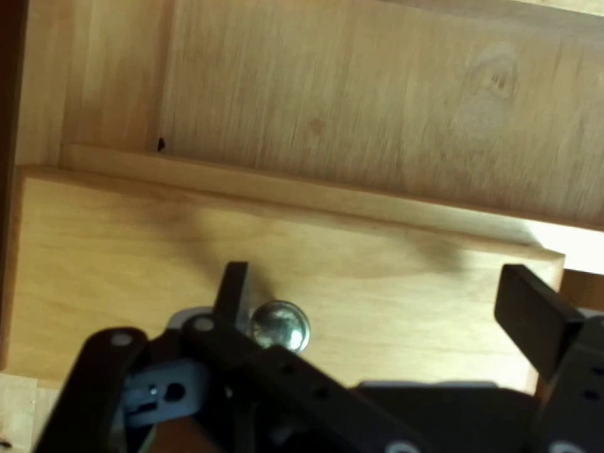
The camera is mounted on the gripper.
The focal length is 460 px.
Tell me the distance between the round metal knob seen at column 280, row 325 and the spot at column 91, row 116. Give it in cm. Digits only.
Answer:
12.4
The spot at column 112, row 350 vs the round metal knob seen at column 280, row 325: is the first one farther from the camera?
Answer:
no
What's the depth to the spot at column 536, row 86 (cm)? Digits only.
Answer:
32.0
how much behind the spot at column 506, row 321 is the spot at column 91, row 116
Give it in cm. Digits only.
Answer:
4.0
